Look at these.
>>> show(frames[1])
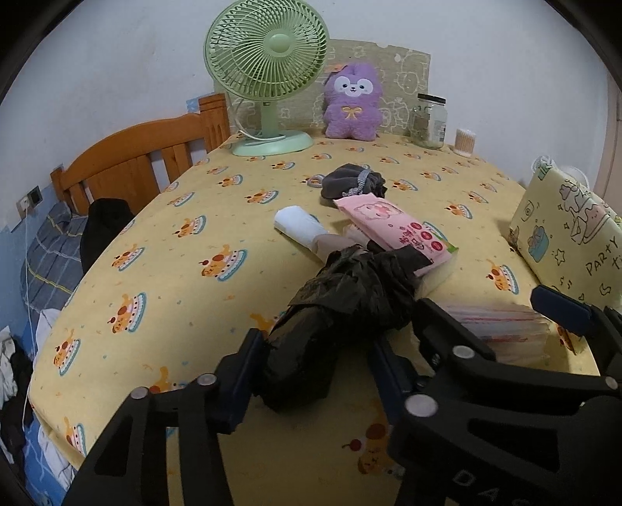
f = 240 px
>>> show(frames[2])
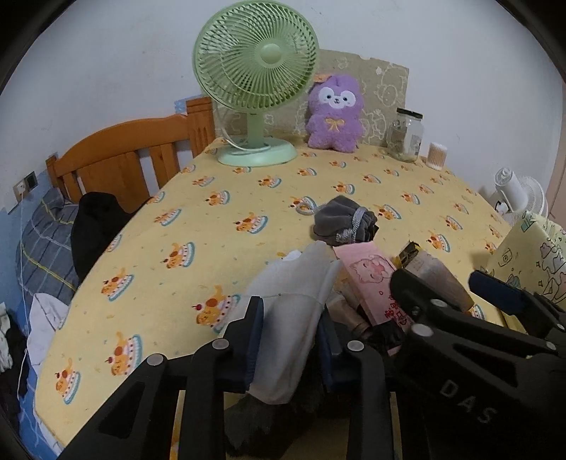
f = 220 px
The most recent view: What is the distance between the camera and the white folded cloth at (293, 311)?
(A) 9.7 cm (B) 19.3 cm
(A)
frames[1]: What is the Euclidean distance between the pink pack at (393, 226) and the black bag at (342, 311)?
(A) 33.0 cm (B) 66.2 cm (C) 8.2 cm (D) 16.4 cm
(C)
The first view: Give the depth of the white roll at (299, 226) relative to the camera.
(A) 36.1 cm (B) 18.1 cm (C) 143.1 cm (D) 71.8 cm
(B)
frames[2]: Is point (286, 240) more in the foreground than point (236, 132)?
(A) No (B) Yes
(B)
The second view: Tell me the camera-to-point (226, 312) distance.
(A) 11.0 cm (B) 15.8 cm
(B)
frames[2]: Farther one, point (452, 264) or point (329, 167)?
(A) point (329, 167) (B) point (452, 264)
(A)
